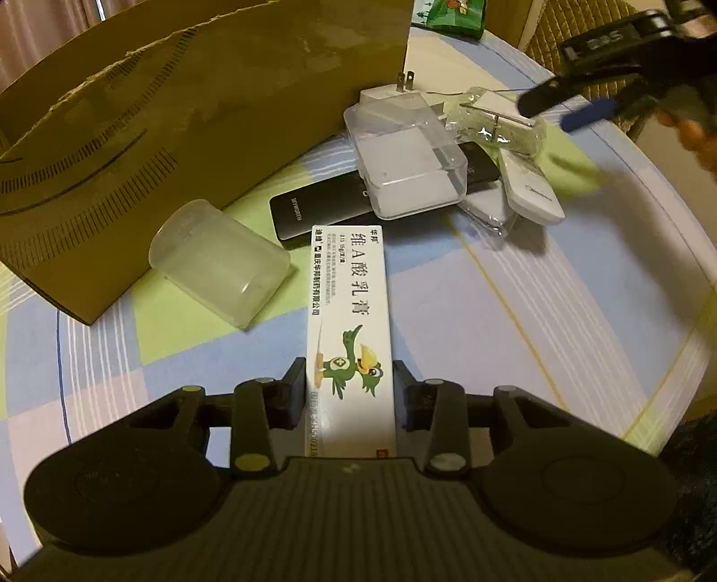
(1) In this image, which is closer: the spot at pixel (350,423) or the spot at pixel (443,62)?
Solution: spot at pixel (350,423)
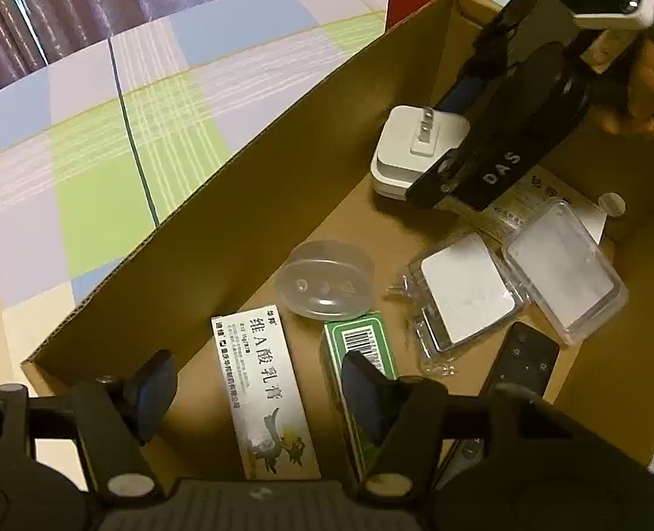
(2) In this image, which is closer: the spot at pixel (172,206) or the spot at pixel (68,415)?
Solution: spot at pixel (68,415)
